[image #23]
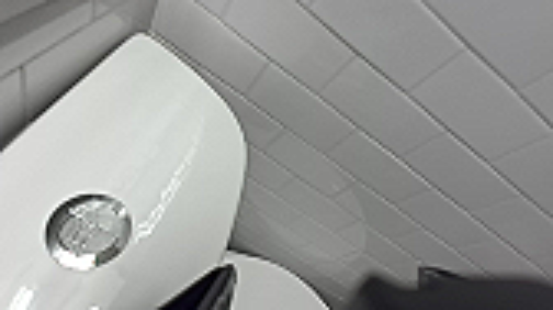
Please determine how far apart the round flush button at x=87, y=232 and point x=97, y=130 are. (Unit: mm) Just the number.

101

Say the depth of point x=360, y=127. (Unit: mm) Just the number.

421

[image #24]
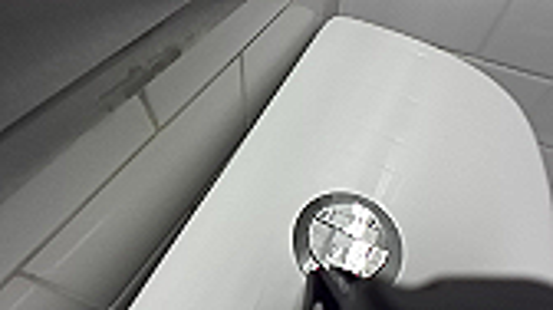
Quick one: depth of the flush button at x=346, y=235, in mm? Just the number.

174

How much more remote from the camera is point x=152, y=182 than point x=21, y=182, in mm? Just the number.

68

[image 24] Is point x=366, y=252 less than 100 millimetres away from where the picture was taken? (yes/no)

no

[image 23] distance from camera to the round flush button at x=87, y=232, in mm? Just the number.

241

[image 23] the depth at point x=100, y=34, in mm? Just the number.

308

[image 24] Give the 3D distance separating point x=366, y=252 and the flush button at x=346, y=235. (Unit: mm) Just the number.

14

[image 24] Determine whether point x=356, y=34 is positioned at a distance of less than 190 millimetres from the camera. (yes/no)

no

